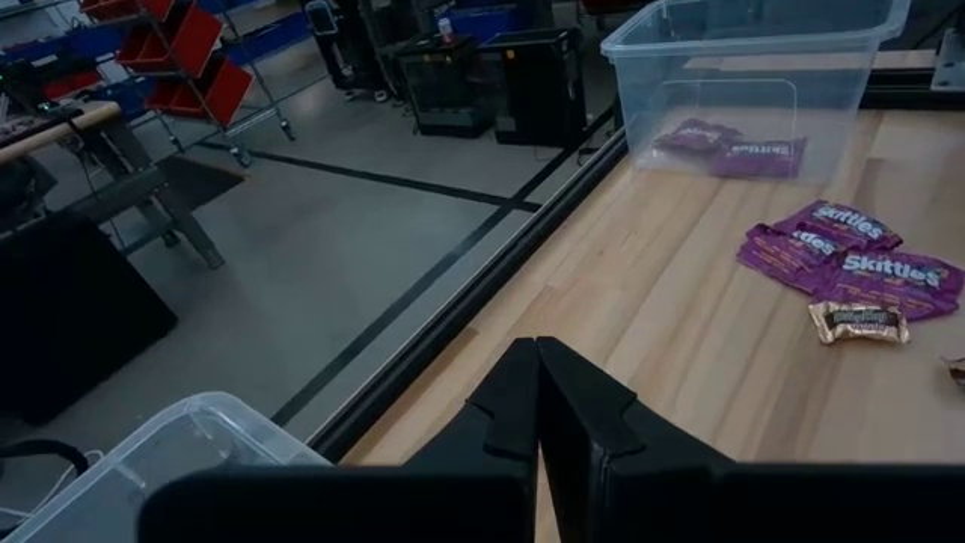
[request] Tapping the topmost purple packet at (833, 219) on its right edge sends it which way, toward the centre or away from the centre of the image?
A) toward the centre
B) away from the centre
[reply] A
[request] Would panning the wrist camera slightly right bring the bin at (745, 65) nearer the image centre?
A) no
B) yes
[reply] B
